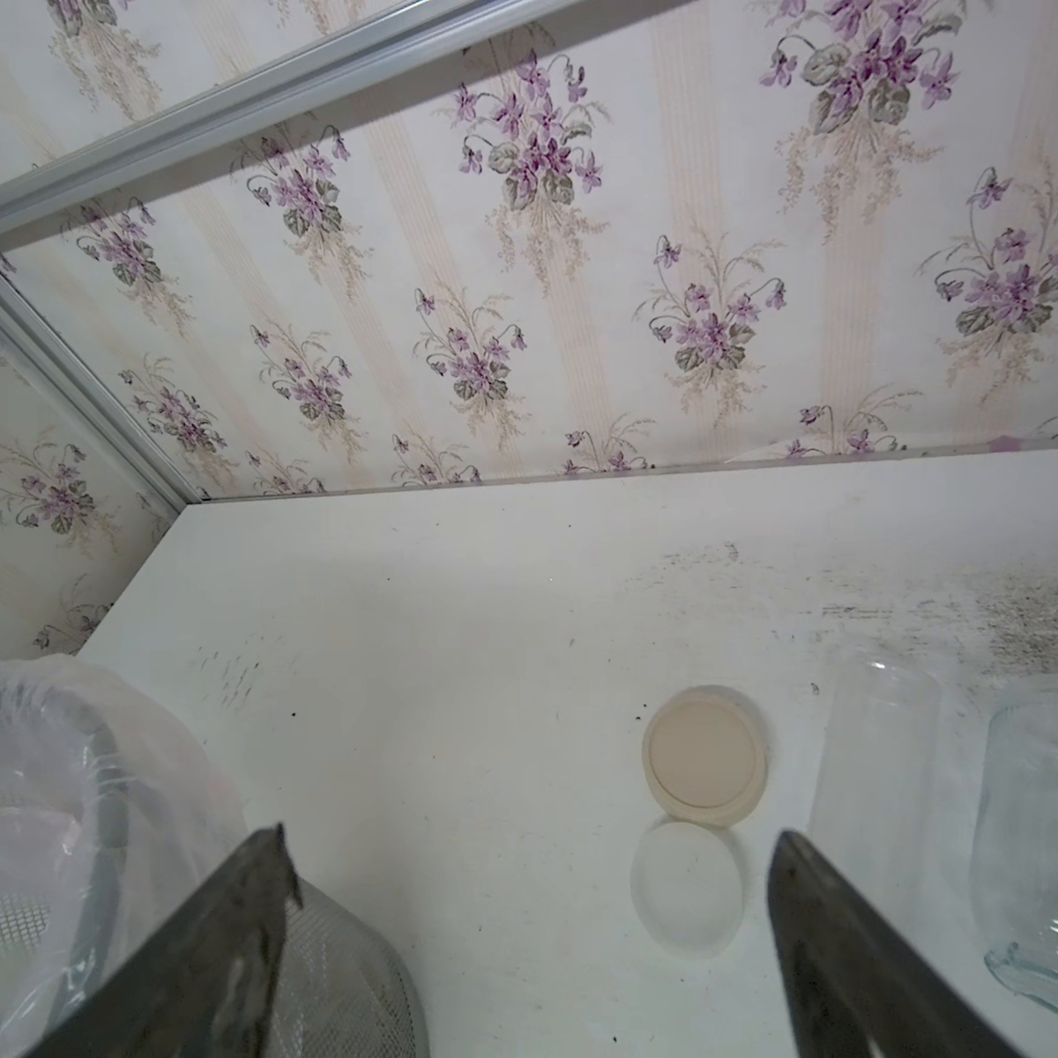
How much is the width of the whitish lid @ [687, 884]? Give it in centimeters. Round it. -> around 7 cm
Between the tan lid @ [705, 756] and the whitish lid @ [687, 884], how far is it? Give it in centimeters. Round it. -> around 7 cm
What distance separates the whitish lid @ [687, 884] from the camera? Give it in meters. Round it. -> around 0.37 m
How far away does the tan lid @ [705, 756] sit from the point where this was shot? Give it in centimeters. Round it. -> around 40 cm
